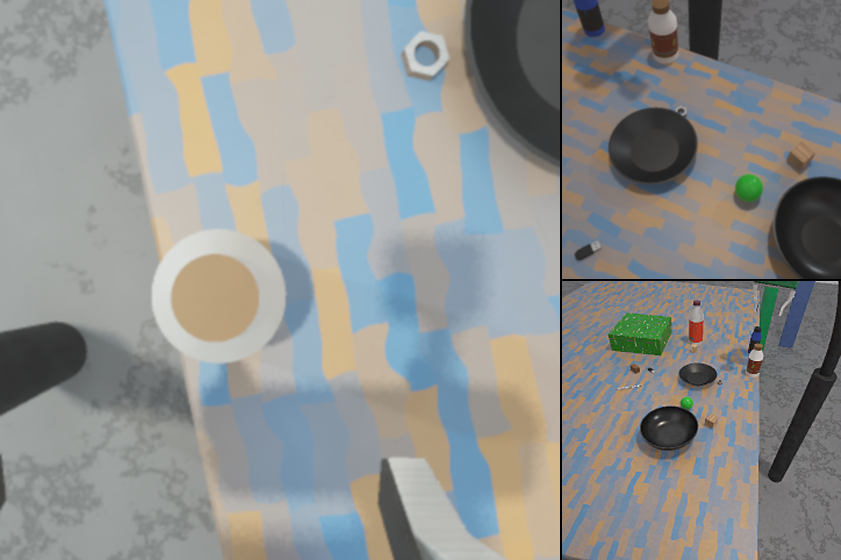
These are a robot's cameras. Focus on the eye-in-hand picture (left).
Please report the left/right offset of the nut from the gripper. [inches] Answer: 4.0 inches right
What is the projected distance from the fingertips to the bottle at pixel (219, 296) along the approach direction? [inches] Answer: 4.3 inches
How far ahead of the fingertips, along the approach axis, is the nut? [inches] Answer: 10.1 inches
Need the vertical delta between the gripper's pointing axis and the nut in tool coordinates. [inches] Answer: 3.2 inches up
